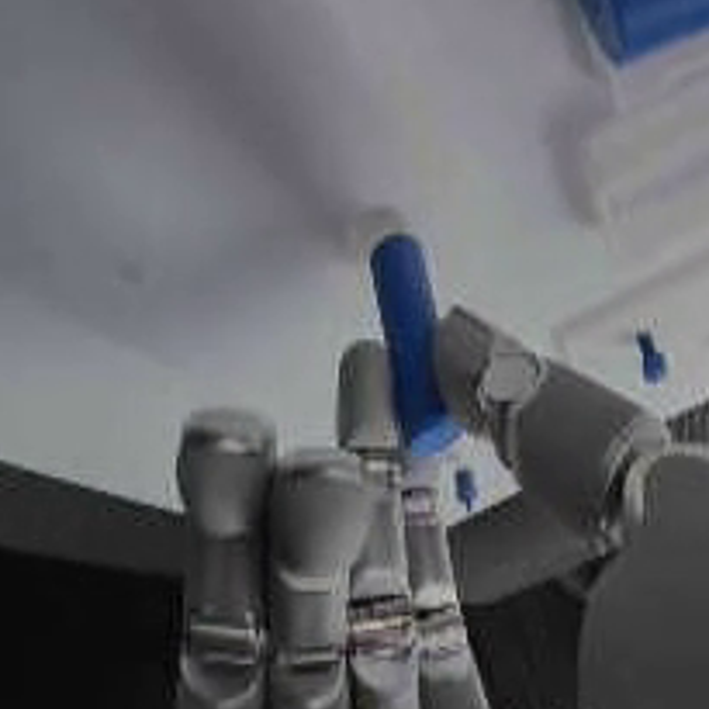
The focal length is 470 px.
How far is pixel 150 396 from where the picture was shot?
0.634 ft

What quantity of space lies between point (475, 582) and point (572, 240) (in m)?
0.536

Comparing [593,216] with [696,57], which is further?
[593,216]

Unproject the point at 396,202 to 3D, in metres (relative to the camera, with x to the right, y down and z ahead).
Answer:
(0.012, -0.039, 0.149)

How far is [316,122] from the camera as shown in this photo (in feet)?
0.418

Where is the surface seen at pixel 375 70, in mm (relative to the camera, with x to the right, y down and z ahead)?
(2, -59, 119)

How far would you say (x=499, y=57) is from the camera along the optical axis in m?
0.117

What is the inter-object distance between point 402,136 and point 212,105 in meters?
0.051

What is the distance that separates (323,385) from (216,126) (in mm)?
110

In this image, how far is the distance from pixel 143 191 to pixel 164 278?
29mm

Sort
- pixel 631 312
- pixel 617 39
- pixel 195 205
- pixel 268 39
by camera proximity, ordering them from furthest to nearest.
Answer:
pixel 631 312, pixel 195 205, pixel 268 39, pixel 617 39

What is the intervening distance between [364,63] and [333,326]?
86 mm

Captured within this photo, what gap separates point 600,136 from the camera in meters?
0.134

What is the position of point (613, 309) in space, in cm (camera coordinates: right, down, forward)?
(11.5, -2.2, 19.3)

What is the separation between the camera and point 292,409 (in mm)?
220

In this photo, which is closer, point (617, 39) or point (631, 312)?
point (617, 39)

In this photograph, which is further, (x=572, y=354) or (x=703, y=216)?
(x=572, y=354)

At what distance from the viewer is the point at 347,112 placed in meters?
0.126

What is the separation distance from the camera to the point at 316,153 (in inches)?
5.27

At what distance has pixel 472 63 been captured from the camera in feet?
0.389

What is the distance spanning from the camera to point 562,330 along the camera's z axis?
8.12 inches

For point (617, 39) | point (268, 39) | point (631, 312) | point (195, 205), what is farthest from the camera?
point (631, 312)

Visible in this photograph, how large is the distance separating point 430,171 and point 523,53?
0.129 ft
